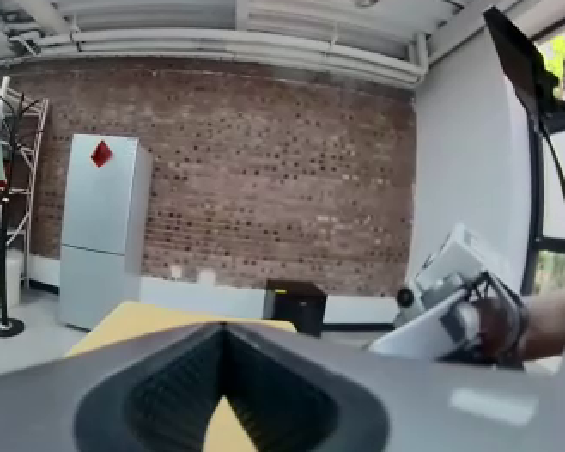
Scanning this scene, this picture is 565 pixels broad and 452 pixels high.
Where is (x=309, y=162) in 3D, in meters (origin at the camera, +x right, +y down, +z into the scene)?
(0.273, -0.600, 2.462)

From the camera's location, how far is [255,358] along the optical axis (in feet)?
0.30

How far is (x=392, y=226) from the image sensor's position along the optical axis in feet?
8.82

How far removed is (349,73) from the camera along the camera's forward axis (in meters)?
2.41

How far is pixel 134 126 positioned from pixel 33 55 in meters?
1.50

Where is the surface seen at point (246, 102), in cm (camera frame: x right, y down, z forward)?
(-30.9, -118.3, 229.3)

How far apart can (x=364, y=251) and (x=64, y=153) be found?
3.18m

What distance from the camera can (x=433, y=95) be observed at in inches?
95.19

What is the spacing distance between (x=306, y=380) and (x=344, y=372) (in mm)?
12

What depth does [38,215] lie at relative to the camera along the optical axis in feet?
6.19

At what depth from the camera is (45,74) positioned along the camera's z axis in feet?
5.77

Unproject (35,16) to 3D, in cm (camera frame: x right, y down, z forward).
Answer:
(-218.6, -195.2, 121.9)

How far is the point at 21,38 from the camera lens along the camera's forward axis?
1295 millimetres

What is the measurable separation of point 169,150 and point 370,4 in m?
1.99

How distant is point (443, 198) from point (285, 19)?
2237 mm

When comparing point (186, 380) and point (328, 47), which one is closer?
point (186, 380)

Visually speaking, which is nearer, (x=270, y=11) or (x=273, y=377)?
(x=273, y=377)

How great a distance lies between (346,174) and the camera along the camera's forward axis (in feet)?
8.36

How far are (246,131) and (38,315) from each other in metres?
2.51

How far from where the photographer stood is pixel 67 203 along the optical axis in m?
1.45

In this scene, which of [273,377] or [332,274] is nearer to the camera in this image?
[273,377]
